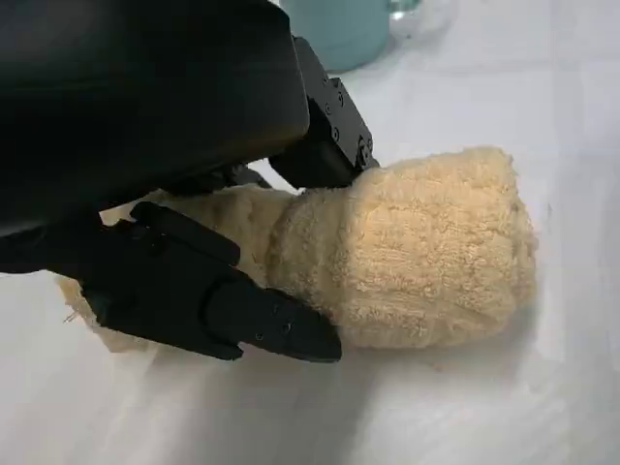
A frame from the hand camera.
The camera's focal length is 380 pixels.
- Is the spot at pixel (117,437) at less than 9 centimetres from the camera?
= no
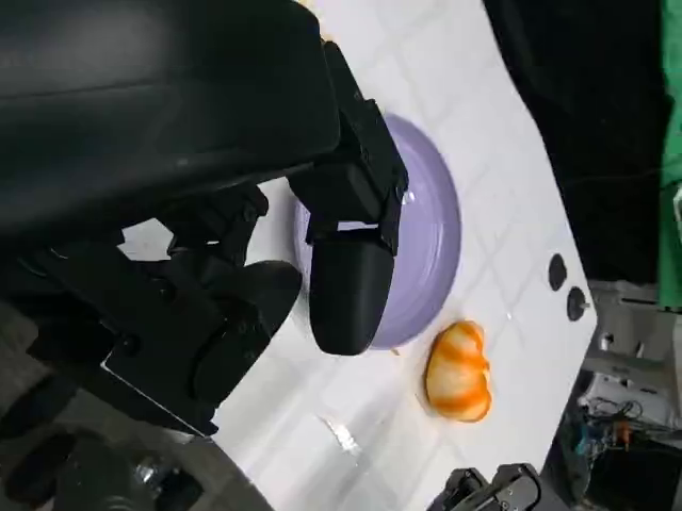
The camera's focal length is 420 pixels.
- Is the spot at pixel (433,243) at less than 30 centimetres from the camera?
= no
